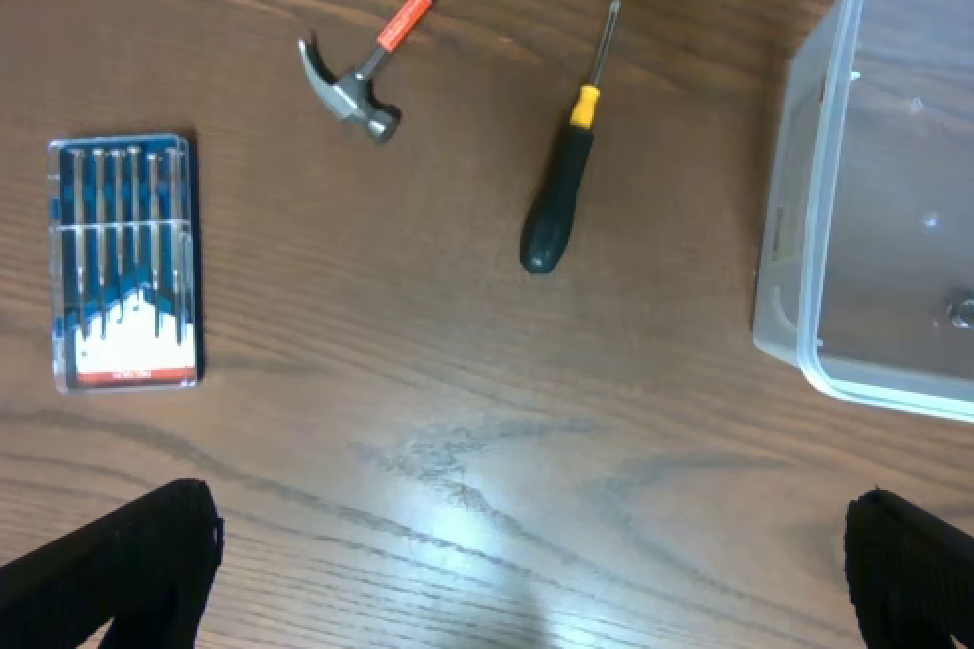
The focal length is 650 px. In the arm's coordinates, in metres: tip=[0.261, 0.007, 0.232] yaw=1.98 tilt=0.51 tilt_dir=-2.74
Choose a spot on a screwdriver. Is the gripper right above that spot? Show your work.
Screwdriver: pixel (544, 237)
Spot straight below the gripper: (531, 378)
Gap right in the image ≈ 0.006 m
Gap up in the image ≈ 0.072 m
Image right, in the arm's axes = (cos(yaw), sin(yaw)) = (cos(1.98), sin(1.98)) = (-0.398, 0.917)
Image up, in the arm's axes = (-sin(yaw), cos(yaw)) = (-0.917, -0.398)
Move = gap right × image right + gap up × image up = 0.006 × (-0.398, 0.917) + 0.072 × (-0.917, -0.398) = (-0.068, -0.023) m
Target = tip + move = (0.261, 0.007) + (-0.068, -0.023) = (0.193, -0.016) m
Length of the move = √((-0.068)² + (-0.023)²) = 0.072 m
Lined up (within 0.02 m)? 0.072 ≥ 0.02, so no
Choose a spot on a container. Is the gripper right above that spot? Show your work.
Container: pixel (971, 184)
Spot straight below the gripper: (531, 378)
Gap right in the image ≈ 0.231 m
Gap up in the image ≈ 0.103 m
Image right, in the arm's axes = (cos(yaw), sin(yaw)) = (cos(1.98), sin(1.98)) = (-0.398, 0.917)
Image up, in the arm's axes = (-sin(yaw), cos(yaw)) = (-0.917, -0.398)
Move = gap right × image right + gap up × image up = 0.231 × (-0.398, 0.917) + 0.103 × (-0.917, -0.398) = (-0.186, 0.171) m
Target = tip + move = (0.261, 0.007) + (-0.186, 0.171) = (0.075, 0.178) m
Length of the move = √((-0.186)² + 0.171²) = 0.253 m
Lined up (within 0.02 m)? 0.253 ≥ 0.02, so no
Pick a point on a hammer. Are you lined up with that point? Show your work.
Hammer: pixel (345, 92)
Spot straight below the gripper: (531, 378)
Gap right in the image ≈ -0.098 m
Gap up in the image ≈ 0.148 m
Image right, in the arm's axes = (cos(yaw), sin(yaw)) = (cos(1.98), sin(1.98)) = (-0.398, 0.917)
Image up, in the arm's axes = (-sin(yaw), cos(yaw)) = (-0.917, -0.398)
Move = gap right × image right + gap up × image up = -0.098 × (-0.398, 0.917) + 0.148 × (-0.917, -0.398) = (-0.097, -0.149) m
Target = tip + move = (0.261, 0.007) + (-0.097, -0.149) = (0.164, -0.142) m
Length of the move = √((-0.097)² + (-0.149)²) = 0.178 m
Lined up (within 0.02 m)? 0.178 ≥ 0.02, so no
